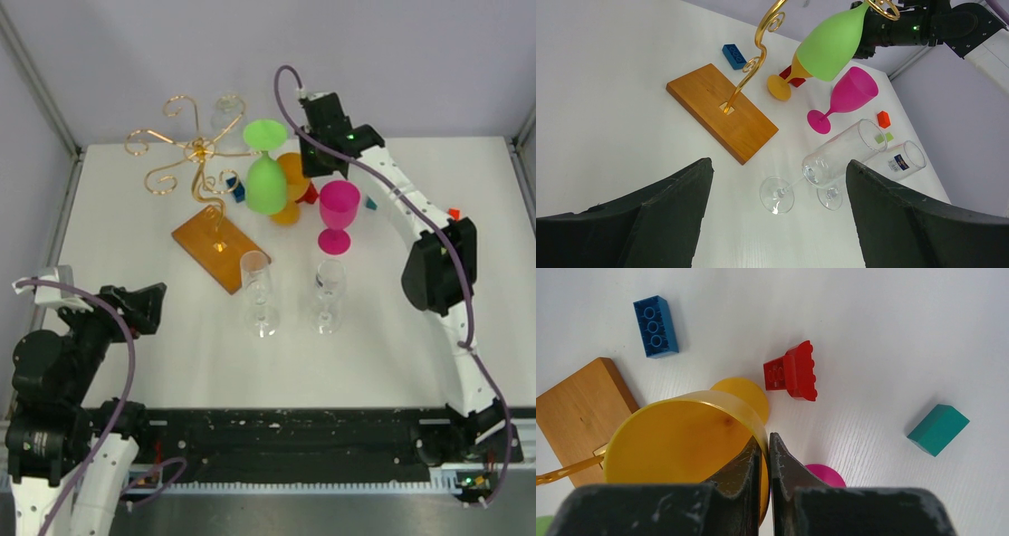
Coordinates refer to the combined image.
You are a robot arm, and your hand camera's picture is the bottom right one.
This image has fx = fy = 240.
The teal brick at (937, 430): how long, in centimetres? Round it. Don't use digits.
five centimetres
what depth is the blue brick at (655, 326) at
[centimetres] Round it. Don't use digits.
twenty-eight centimetres
